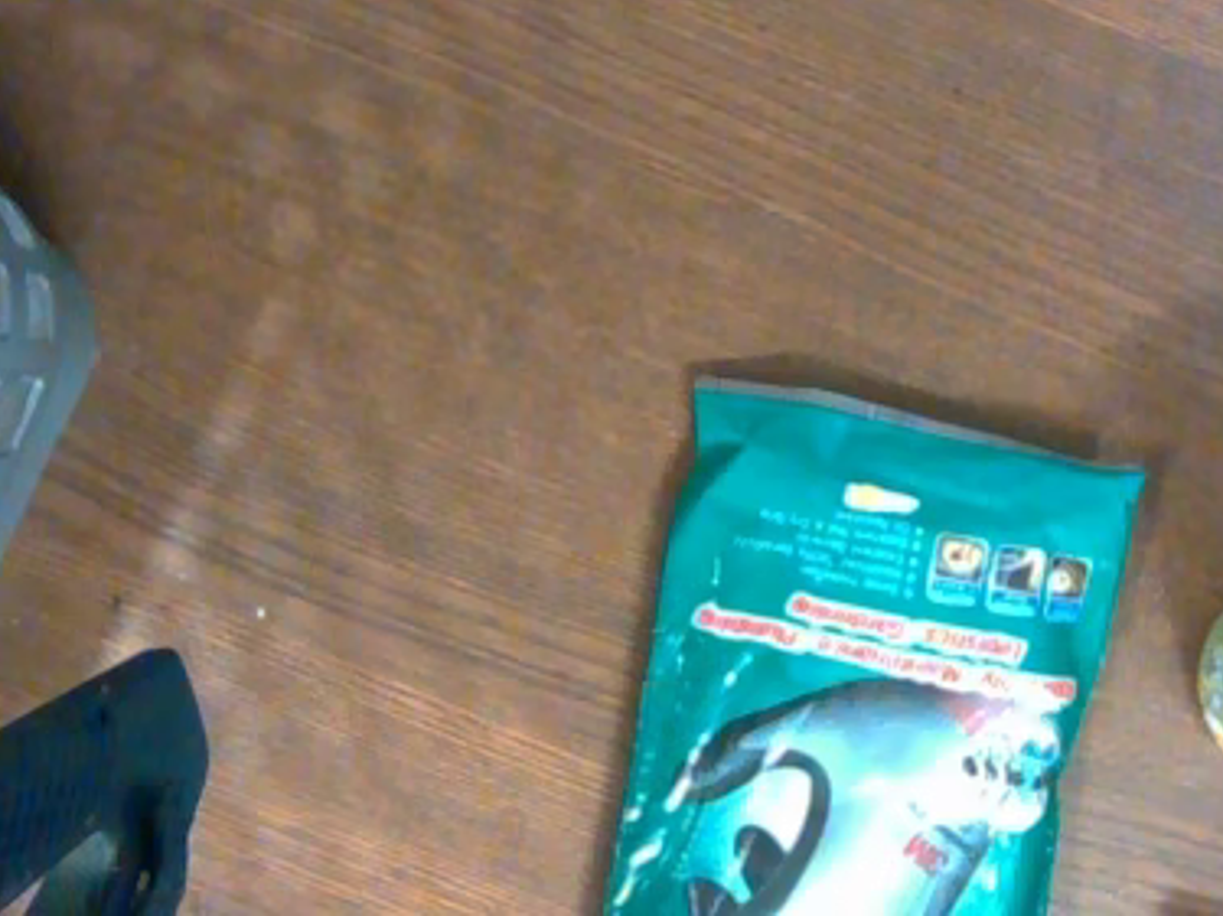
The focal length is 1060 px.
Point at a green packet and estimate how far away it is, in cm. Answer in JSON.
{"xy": [898, 546], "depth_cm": 31.2}
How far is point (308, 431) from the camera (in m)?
0.331
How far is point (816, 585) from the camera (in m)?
0.314
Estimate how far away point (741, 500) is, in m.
0.318
